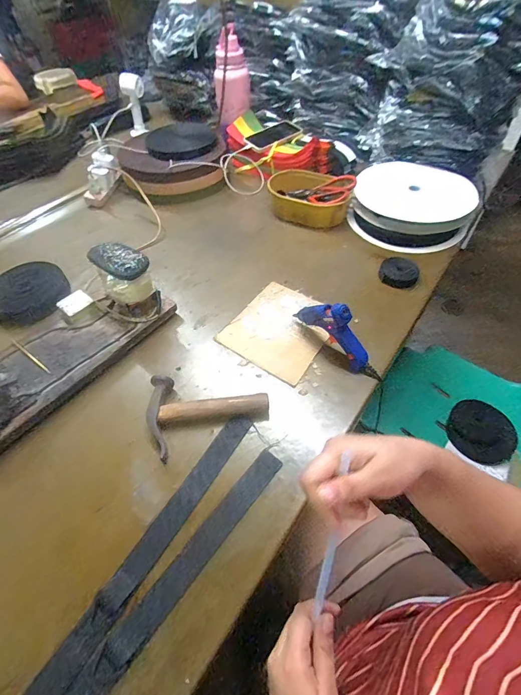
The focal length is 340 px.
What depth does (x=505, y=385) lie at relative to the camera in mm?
849

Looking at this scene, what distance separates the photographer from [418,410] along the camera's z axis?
31.43 inches

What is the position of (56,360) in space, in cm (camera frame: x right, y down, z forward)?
(-31.0, 2.0, 52.3)

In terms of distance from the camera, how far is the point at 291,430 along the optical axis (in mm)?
474

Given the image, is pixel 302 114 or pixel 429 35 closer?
pixel 429 35

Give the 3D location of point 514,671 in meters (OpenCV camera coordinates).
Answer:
(0.145, 0.185, 0.197)

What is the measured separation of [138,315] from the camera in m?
0.575

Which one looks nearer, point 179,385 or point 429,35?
point 179,385

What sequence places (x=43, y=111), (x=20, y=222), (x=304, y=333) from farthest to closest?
(x=43, y=111)
(x=20, y=222)
(x=304, y=333)

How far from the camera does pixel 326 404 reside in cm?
49.8

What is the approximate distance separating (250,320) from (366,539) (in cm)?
38.7

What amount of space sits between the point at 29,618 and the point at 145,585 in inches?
4.80

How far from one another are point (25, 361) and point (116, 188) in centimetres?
54.9

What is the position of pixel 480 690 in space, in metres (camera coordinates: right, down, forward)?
(0.128, 0.199, 0.200)

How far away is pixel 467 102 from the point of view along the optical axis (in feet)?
2.170

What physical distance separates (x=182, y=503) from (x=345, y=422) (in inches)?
9.45

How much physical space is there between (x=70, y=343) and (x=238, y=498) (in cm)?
35.4

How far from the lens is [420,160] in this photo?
817 mm

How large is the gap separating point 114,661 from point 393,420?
637 mm

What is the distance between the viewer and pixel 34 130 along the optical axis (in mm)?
1050

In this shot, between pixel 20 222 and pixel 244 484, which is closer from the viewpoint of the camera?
pixel 244 484

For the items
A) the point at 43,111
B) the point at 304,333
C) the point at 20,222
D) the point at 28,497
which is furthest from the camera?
the point at 43,111

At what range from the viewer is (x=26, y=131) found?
3.440ft
